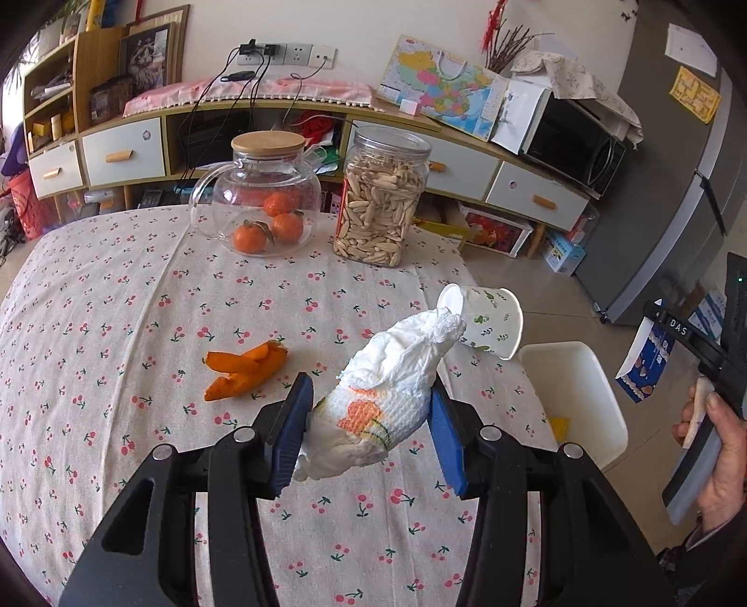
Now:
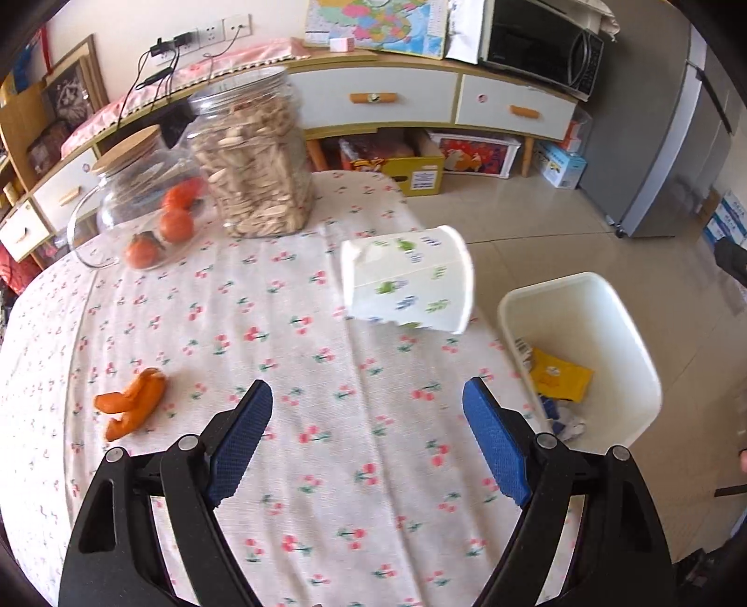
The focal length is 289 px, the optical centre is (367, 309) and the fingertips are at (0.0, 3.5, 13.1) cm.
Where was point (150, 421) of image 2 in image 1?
[260, 388]
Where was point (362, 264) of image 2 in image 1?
[468, 301]
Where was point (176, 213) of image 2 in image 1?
[291, 217]
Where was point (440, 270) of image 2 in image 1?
[507, 315]
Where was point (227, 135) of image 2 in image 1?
[381, 178]
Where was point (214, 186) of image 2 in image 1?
[349, 210]
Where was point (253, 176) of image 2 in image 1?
[381, 215]
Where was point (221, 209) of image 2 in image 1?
[341, 230]
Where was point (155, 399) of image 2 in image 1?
[274, 368]
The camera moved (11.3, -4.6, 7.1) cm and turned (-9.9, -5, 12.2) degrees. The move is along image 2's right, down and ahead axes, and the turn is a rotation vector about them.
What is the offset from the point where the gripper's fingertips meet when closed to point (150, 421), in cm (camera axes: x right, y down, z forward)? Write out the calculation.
Same point in image 1: (260, 388)
Lens distortion: too large to triangulate
Estimated depth: about 16.4 cm
Right of the camera: about -16.9 cm
Down from the camera: about 8.7 cm
Offset = (right, down, depth) - fingertips = (-16.9, 8.7, 16.4) - (0.0, 3.5, 13.1) = (-16.9, 5.2, 3.3) cm
Between the fingers? no
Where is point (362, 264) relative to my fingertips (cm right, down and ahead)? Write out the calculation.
Same point in image 1: (468, 301)
Lens distortion: small
Without the rotation = (468, 301) rotated by (9.9, 5, -12.2) degrees = (491, 224)
Disparity in x = 491 - 362 = 129 px
Pixels from centre = 491 - 367 = 124 px
Depth = (focal length * move right - pixels from centre * move ahead) / disparity = (289 * 11.3 - 124 * 7.1) / 129 = (3265.7 - 880.4) / 129 = 2385.3 / 129 = 18.5 cm
Right of the camera = (x - centre x) * depth / focal length = (362 - 367) * 18.5 / 289 = -0.3 cm
Down from the camera = (y - centre y) * depth / focal length = (264 - 309) * 18.5 / 289 = -2.9 cm
Offset = (right, down, depth) - fingertips = (-0.3, -2.9, 18.5) - (0.0, 3.5, 13.1) = (-0.3, -6.4, 5.4) cm
Between the fingers? no
